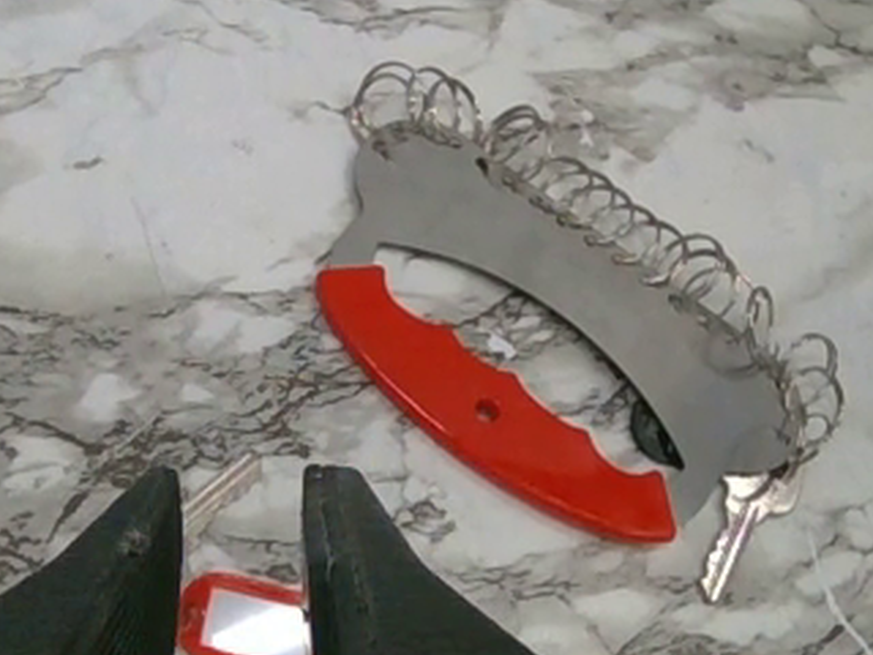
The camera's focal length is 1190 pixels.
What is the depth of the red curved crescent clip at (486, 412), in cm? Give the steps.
Actual span ≈ 11.3 cm
Edges: (318, 285), (658, 541)
Span in the image = √((658 − 318)² + (541 − 285)²) = 426 px
Distance = focal length × actual span ÷ span in the image = 1190 × 11.3 ÷ 426 = 31.6 cm
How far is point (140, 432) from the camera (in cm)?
29.9
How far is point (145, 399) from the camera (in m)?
0.304
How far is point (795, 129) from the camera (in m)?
0.400
